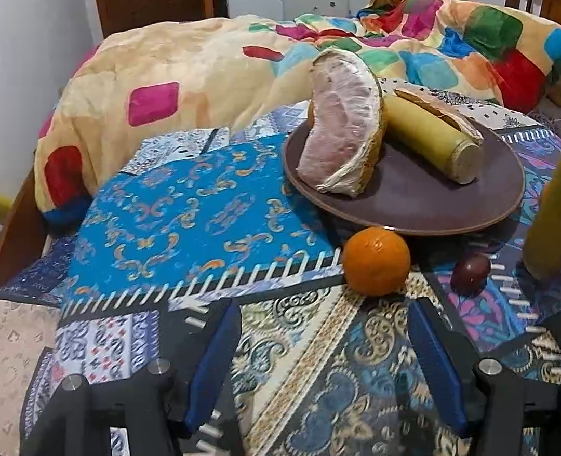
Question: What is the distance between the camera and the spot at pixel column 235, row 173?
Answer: 25.8 centimetres

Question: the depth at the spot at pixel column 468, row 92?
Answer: 48.1 centimetres

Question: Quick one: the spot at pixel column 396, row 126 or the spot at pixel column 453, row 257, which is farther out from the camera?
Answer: the spot at pixel column 396, row 126

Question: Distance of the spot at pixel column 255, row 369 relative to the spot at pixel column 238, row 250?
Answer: 7.9 centimetres

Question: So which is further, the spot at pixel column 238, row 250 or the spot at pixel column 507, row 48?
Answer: the spot at pixel column 507, row 48

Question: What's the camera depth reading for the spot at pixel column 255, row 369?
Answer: 14.7 centimetres

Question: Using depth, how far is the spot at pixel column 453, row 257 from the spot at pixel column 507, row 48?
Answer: 65.8 centimetres

